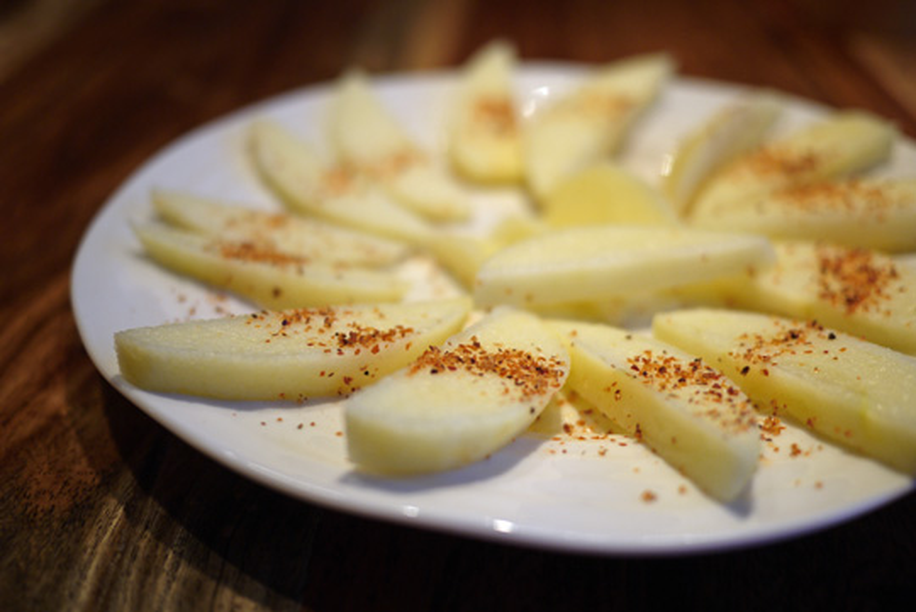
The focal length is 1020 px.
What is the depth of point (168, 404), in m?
0.199
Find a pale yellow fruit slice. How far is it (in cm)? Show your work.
Position in the image: (285, 350)
Edges: (122, 367), (462, 322)
Size in pixels = sqrt((462 - 122)^2 + (367 - 322)^2) = 343 px
Real size ≈ 7.0 cm
Distance = focal length * real size / size in pixels = 1020 * 7.0 / 343 = 20.8 cm
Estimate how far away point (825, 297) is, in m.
0.232
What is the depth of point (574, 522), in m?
0.179
